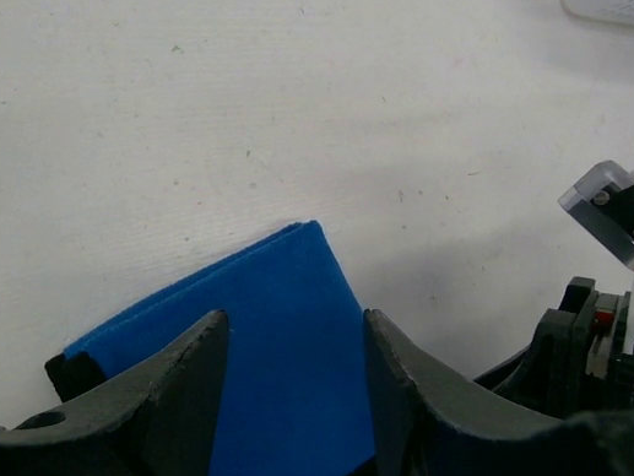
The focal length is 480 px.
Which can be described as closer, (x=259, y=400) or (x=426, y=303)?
(x=259, y=400)

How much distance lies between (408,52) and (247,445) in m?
0.266

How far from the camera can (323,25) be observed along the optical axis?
0.304 metres

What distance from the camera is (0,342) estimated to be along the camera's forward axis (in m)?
0.215

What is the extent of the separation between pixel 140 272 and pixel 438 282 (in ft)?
0.589

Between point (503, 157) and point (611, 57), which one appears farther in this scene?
point (611, 57)

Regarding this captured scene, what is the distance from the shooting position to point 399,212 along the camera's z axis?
0.996 ft

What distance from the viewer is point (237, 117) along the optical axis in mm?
274

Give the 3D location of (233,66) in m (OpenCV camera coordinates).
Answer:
(-0.048, -0.099, 0.277)

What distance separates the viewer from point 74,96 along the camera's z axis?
0.243 metres

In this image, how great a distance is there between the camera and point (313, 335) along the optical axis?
9.96 inches

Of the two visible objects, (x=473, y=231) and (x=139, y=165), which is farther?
(x=473, y=231)

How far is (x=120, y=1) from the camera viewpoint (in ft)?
0.851

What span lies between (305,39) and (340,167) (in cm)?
8.4

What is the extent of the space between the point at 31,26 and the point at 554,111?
35.6cm

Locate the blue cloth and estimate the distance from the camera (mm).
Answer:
(278, 345), 246 mm

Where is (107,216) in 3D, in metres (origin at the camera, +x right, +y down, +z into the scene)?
(-0.105, -0.011, 0.240)

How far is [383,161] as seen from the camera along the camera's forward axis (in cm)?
30.5
